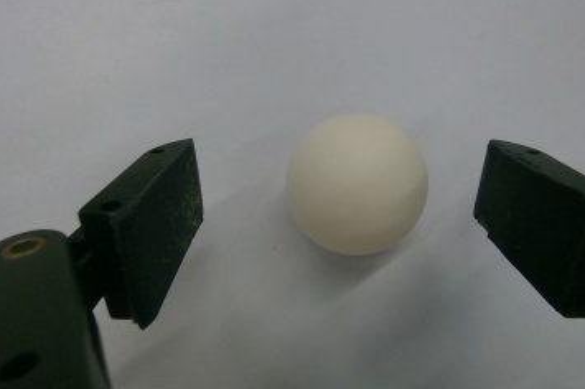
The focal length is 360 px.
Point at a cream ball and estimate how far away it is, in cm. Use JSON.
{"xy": [356, 183], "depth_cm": 8.6}
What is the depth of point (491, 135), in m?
0.130
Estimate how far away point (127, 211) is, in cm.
6.9
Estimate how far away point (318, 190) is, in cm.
8.8
